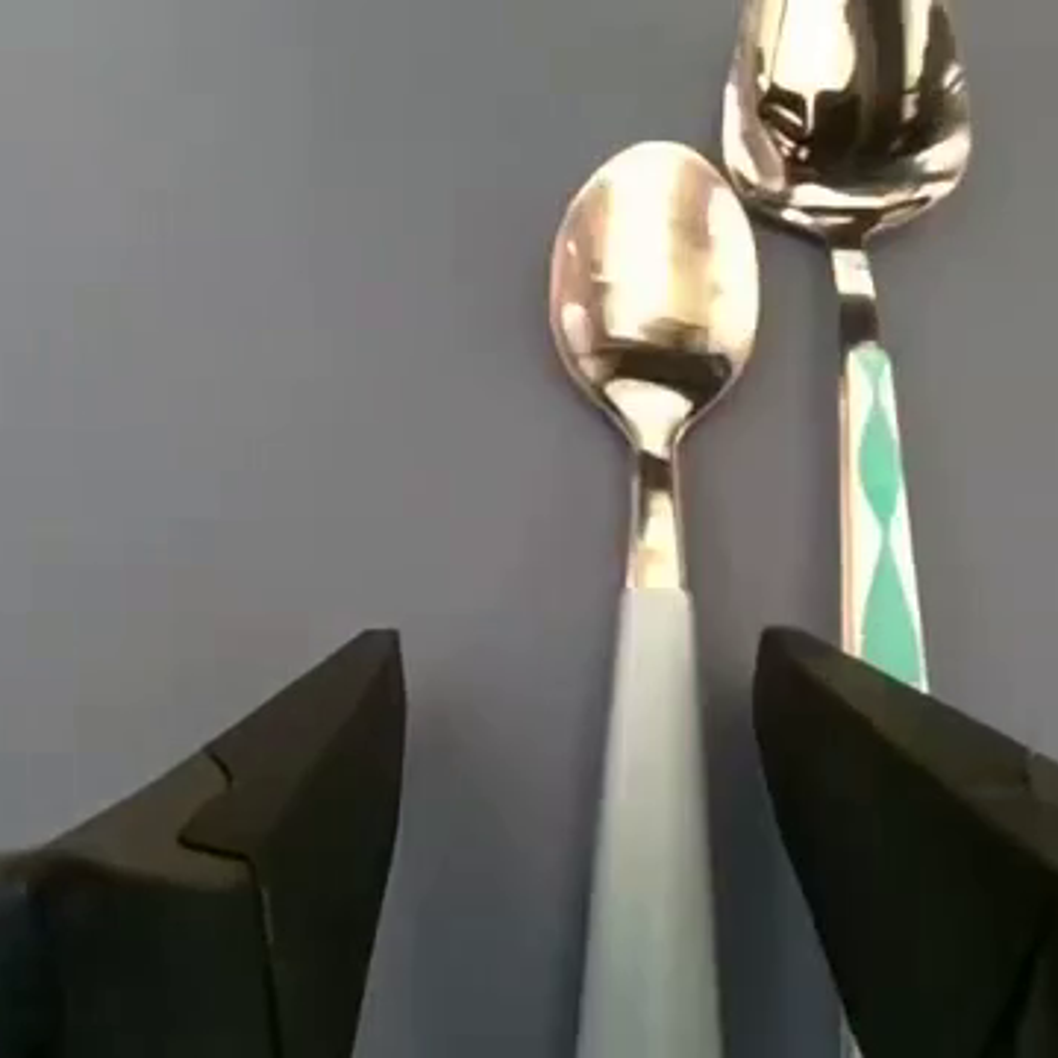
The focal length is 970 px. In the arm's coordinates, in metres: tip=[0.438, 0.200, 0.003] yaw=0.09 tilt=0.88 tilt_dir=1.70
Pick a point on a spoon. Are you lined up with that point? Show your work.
Spoon: pixel (656, 254)
Spot straight below the gripper: (582, 722)
Gap right in the image ≈ 0.011 m
Gap up in the image ≈ 0.059 m
Image right, in the arm's axes = (cos(yaw), sin(yaw)) = (cos(0.09), sin(0.09)) = (0.996, 0.090)
Image up, in the arm's axes = (-sin(yaw), cos(yaw)) = (-0.090, 0.996)
Move = gap right × image right + gap up × image up = 0.011 × (0.996, 0.090) + 0.059 × (-0.090, 0.996) = (0.006, 0.060) m
New position = tip + move = (0.438, 0.200) + (0.006, 0.060) = (0.444, 0.260) m
Distance to move = √(0.006² + 0.060²) = 0.060 m
Lined up (within 0.02 m)? 0.060 ≥ 0.02, so no
